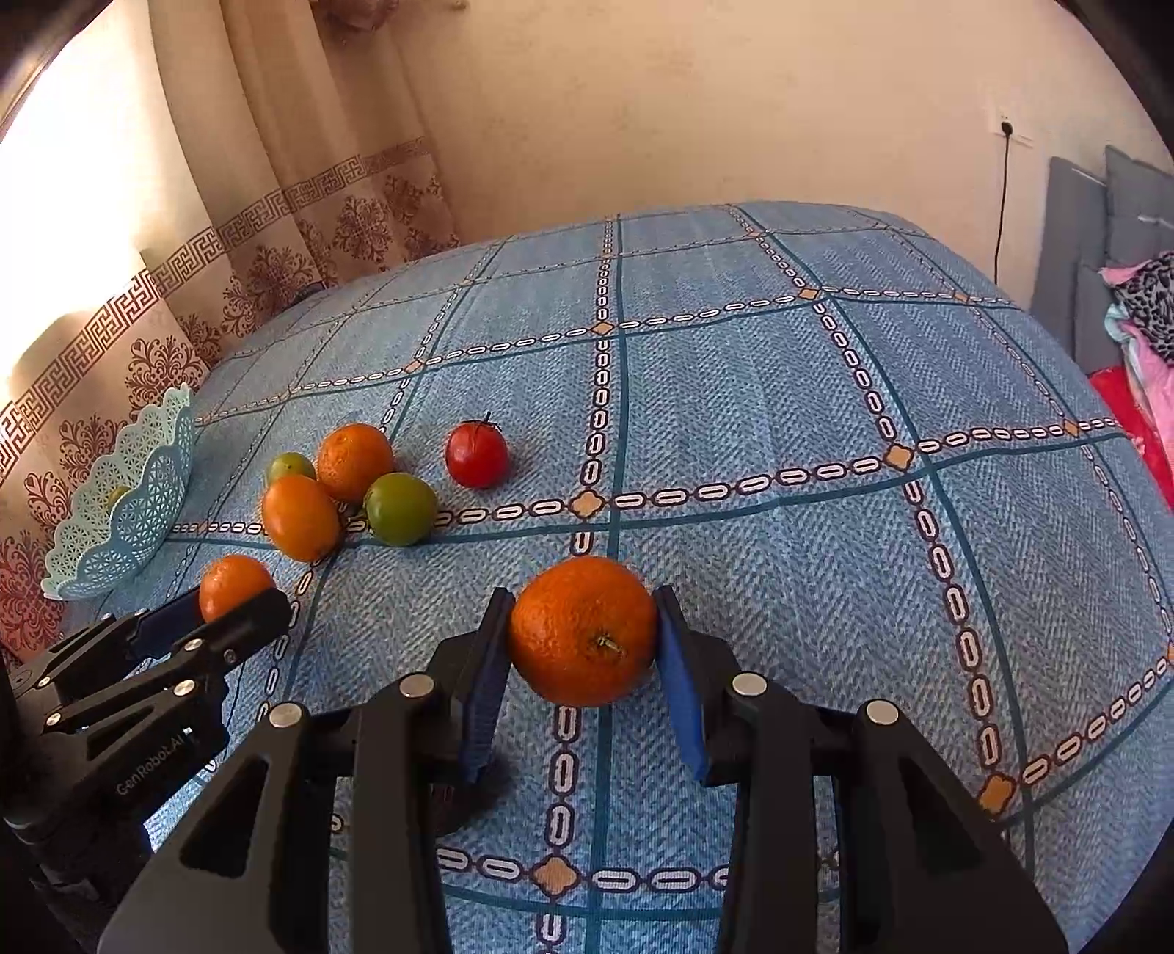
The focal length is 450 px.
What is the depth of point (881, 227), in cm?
28.7
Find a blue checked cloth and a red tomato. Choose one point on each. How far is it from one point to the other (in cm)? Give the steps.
Blue checked cloth: pixel (792, 412), depth ~ 17.9 cm
Red tomato: pixel (475, 452), depth ~ 17.8 cm
Difference across the image ~ 13.5 cm
Depth difference = 17.9 - 17.8 = 0.1 cm
Total distance = sqrt(difference across the image**2 + depth difference**2) = sqrt(13.5**2 + 0.1**2) = 13.5 cm
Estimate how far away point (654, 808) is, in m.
0.098
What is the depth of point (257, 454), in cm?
25.7
